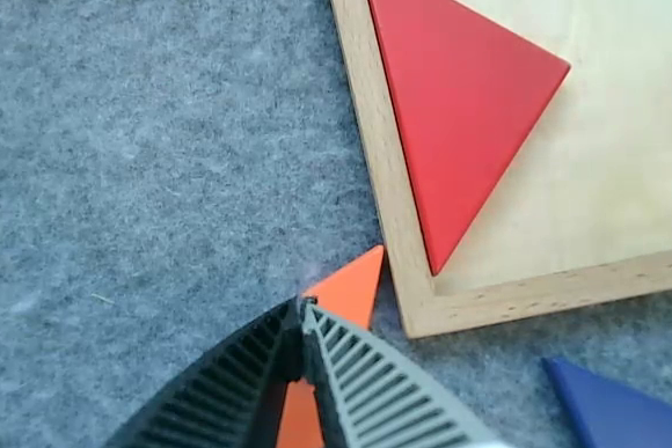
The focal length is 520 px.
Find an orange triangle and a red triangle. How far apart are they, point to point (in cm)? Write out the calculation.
Orange triangle: at (347, 293), depth ≈ 13.4 cm
Red triangle: at (473, 86), depth ≈ 14.0 cm
Gap in the image plane ≈ 6.4 cm
Depth gap = 14.0 - 13.4 = 0.6 cm
Distance = sqrt(gap in the image plane^2 + depth gap^2) = sqrt(6.4^2 + 0.6^2) = 6.4 cm
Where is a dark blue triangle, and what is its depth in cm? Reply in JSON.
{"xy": [641, 441], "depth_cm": 12.5}
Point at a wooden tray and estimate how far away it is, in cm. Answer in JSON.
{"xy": [589, 219], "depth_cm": 14.1}
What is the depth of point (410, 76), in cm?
14.2
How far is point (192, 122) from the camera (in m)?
0.154
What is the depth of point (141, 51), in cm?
15.9
